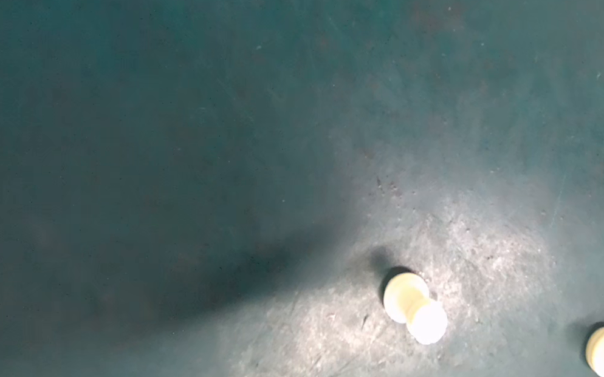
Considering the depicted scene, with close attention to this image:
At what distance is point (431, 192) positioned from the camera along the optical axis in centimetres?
14.7

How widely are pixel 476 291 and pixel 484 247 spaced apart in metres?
0.017

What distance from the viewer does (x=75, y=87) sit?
13.6 cm

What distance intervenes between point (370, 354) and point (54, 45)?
136 millimetres

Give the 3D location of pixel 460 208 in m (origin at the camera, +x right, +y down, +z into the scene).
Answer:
(0.061, 0.007, 0.148)

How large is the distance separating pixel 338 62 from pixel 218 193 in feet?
0.187

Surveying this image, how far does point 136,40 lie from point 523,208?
0.479ft

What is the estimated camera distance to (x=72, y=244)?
0.139 m

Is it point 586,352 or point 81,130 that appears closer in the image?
point 81,130

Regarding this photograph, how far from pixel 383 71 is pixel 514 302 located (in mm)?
102

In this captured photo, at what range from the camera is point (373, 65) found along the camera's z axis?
14.1 centimetres

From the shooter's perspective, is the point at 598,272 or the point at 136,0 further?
the point at 598,272

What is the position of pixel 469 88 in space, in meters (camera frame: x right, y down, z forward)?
(0.063, -0.035, 0.144)

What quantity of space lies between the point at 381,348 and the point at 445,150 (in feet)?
0.243

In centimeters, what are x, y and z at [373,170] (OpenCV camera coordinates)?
(2.6, -0.6, 14.4)

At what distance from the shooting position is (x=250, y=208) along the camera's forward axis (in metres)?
0.142

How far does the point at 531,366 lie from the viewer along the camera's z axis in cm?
15.8

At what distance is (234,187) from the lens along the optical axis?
14.1 cm

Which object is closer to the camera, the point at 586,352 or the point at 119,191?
the point at 119,191

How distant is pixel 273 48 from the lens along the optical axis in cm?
13.8

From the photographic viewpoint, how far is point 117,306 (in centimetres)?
14.2
